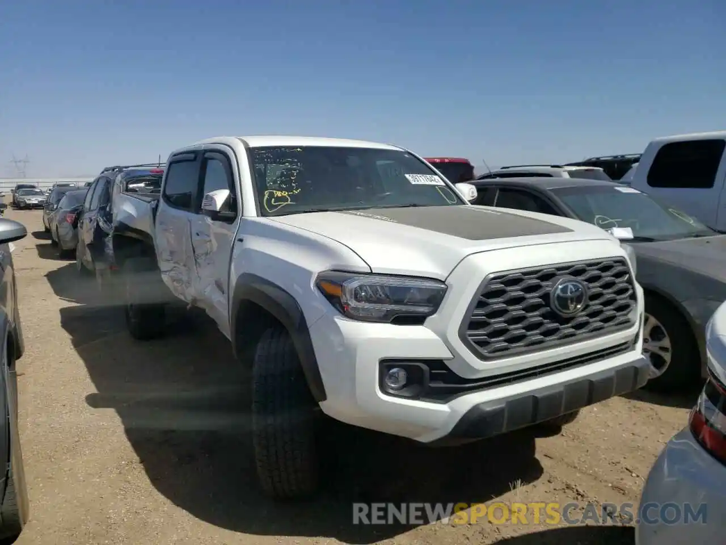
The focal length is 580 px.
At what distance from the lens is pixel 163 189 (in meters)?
5.38

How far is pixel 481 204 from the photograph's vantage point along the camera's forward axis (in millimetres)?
6211

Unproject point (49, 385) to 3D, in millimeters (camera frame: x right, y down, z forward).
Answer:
(-2582, 931, 4797)

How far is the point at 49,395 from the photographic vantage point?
4582mm

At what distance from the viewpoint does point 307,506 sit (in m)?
3.04

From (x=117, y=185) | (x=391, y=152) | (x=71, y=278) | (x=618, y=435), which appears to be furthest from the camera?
(x=71, y=278)

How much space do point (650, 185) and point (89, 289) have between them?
845 cm

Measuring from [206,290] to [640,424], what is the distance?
10.2ft

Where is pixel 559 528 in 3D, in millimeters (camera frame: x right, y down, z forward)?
(951, 1239, 2822)

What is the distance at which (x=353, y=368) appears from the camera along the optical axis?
244 centimetres

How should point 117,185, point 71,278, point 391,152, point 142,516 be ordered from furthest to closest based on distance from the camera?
point 71,278 > point 117,185 > point 391,152 > point 142,516

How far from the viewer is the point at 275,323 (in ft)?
10.3

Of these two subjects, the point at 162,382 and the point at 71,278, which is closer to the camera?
the point at 162,382

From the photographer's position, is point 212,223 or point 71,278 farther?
point 71,278

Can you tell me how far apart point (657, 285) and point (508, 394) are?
2216mm

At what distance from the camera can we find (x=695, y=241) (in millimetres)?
4621

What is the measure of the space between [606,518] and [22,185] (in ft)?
164

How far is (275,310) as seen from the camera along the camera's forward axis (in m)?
2.85

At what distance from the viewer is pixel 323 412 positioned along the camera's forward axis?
9.00 ft

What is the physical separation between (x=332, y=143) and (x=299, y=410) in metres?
2.25

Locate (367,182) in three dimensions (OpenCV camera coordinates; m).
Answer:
(0.03, -0.64, 4.13)

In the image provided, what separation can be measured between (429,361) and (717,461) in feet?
3.75

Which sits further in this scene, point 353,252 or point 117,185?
point 117,185
